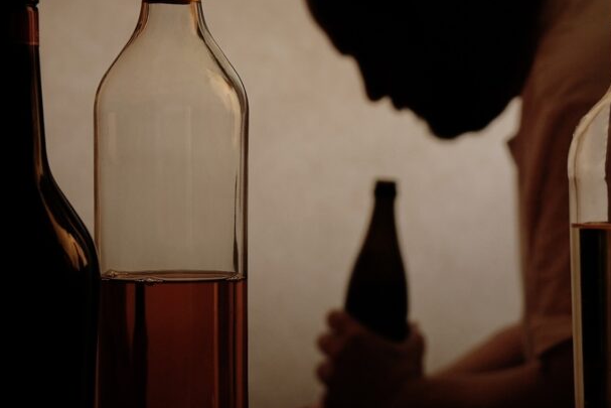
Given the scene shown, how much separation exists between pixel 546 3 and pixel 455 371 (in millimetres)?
695

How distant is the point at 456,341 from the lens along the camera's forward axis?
7.15 ft

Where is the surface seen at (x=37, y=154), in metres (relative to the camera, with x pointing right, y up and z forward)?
(-0.12, 0.02, 0.53)

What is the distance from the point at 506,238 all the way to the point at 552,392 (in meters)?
0.45

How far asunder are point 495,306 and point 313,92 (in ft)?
1.75

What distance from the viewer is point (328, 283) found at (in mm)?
2216

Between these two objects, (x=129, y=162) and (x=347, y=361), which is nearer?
(x=129, y=162)

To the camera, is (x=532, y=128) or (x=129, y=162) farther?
(x=532, y=128)

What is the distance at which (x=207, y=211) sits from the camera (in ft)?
1.95

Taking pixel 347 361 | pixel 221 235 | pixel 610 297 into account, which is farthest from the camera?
pixel 347 361

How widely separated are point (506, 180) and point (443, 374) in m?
0.38

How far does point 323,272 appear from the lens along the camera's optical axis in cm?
222

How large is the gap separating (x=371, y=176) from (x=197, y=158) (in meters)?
1.63

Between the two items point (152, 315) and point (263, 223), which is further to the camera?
point (263, 223)

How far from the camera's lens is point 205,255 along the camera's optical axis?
59 centimetres

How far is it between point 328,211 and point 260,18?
39cm

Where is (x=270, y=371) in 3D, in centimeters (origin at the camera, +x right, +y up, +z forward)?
(-7, -32, 225)

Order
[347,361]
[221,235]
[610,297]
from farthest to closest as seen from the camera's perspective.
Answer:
[347,361], [221,235], [610,297]

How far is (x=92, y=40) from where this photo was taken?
7.35 feet

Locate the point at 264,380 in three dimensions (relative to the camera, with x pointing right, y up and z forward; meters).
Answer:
(-0.08, -0.34, 2.25)

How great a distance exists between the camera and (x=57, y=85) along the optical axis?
7.35 feet

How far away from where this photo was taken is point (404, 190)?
7.20 feet

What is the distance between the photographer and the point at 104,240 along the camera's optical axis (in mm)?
596
